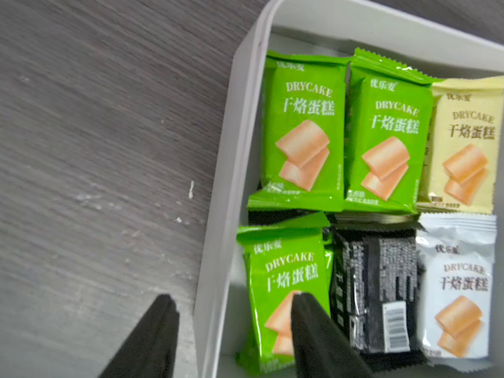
Operator: the pale yellow packet at column 462, row 150 broader than 8 centimetres
Yes or no?
Robot: no
Operator: Tell me the distance from the viewpoint to the white packet at column 456, row 240.
Robot: Around 16.1 centimetres.
Operator: So how far away from us is the storage box in this picture?
Robot: 14.9 centimetres or so.
